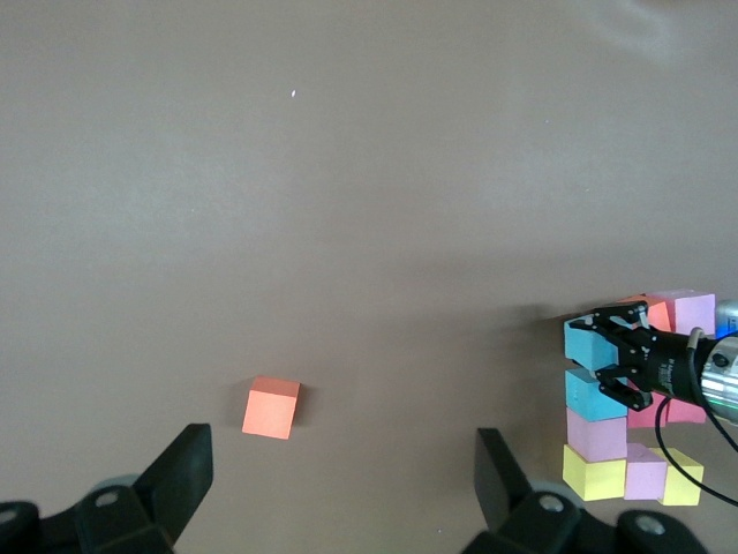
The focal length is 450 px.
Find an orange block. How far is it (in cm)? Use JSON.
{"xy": [272, 397], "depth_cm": 58.9}
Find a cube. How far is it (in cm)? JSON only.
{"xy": [593, 479], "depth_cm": 64.9}
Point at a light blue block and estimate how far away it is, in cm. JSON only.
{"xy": [585, 398], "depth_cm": 64.3}
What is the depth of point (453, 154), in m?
0.628
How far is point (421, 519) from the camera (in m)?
0.697
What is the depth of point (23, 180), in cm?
57.6
